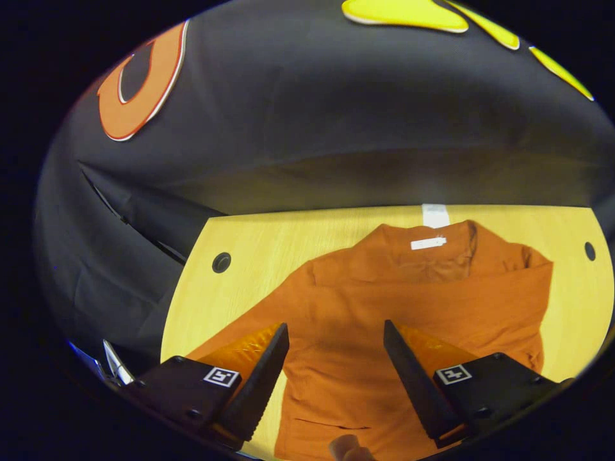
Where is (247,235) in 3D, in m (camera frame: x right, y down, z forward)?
(-0.137, 0.012, 0.456)

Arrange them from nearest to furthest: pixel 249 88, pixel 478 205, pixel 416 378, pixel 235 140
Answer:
pixel 416 378
pixel 249 88
pixel 235 140
pixel 478 205

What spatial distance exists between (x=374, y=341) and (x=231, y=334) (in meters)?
0.238

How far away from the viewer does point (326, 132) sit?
0.216 m

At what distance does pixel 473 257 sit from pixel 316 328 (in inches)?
10.95

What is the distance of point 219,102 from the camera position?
19.0 centimetres

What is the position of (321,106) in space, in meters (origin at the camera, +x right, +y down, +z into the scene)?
(0.009, -0.150, 0.184)

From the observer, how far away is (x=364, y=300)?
273 millimetres

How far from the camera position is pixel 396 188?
30.9 centimetres

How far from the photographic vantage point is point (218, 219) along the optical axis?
52.8cm

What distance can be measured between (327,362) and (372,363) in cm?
6.1

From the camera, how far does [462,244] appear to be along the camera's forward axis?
273 millimetres

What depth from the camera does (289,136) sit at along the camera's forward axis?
231 mm

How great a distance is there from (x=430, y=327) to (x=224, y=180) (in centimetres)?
41.5

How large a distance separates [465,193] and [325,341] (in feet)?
1.177

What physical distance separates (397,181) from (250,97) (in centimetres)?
24.7

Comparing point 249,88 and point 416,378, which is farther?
point 249,88

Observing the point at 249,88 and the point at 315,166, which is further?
the point at 315,166

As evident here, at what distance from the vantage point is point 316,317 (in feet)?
0.889

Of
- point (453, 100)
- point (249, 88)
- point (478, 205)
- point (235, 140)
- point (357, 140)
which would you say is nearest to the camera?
point (453, 100)

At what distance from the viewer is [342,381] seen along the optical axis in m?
0.210

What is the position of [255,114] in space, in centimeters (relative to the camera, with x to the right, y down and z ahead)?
(-6.7, -15.4, 20.4)
